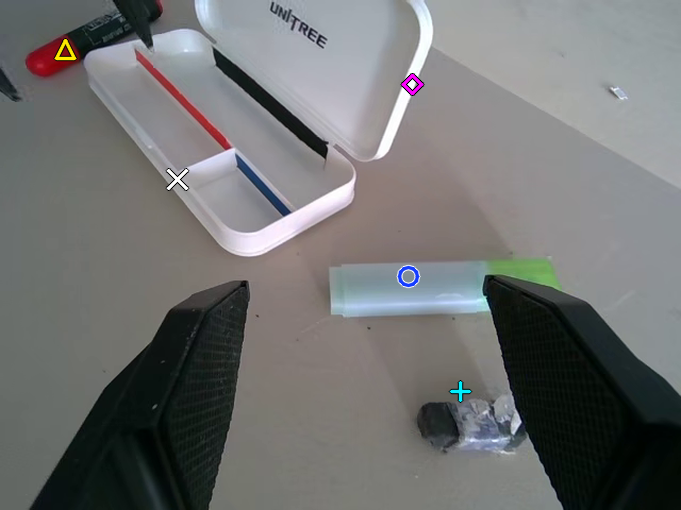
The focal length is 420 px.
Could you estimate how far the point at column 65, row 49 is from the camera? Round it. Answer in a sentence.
From the viewpoint of this photo, the point at column 65, row 49 is 28 centimeters away.

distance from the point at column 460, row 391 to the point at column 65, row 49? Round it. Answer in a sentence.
The real-world distance between the point at column 460, row 391 and the point at column 65, row 49 is approximately 33 centimeters.

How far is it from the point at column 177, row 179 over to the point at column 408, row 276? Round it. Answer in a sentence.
Between the point at column 177, row 179 and the point at column 408, row 276, the distance is 13 centimeters.

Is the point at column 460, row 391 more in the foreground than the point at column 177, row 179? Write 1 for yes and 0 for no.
1

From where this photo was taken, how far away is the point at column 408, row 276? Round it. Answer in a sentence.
From the lens, the point at column 408, row 276 is about 20 centimeters away.

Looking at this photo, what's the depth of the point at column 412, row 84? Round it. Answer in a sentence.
The distance from the camera to the point at column 412, row 84 is 19 centimeters.

